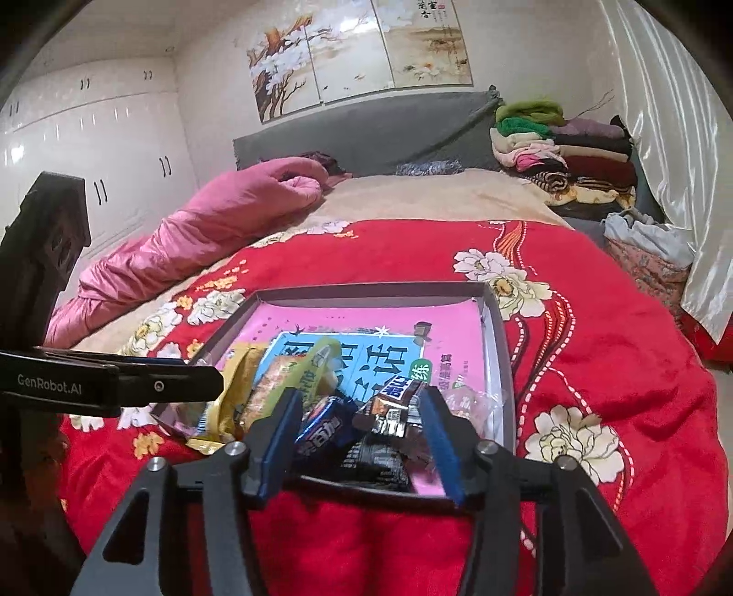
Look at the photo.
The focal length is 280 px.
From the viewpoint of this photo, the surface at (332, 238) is 57.8 centimeters away.
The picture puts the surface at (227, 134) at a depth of 200.4 centimeters.
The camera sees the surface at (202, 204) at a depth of 67.6 centimeters.
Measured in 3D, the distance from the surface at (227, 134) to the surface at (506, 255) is 275.7 centimeters.
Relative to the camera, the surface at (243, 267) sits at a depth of 54.3 centimeters.
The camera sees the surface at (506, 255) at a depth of 41.3 centimeters.
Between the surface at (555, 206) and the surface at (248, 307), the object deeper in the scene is the surface at (555, 206).
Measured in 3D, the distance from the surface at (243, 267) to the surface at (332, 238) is 19.8 centimeters.
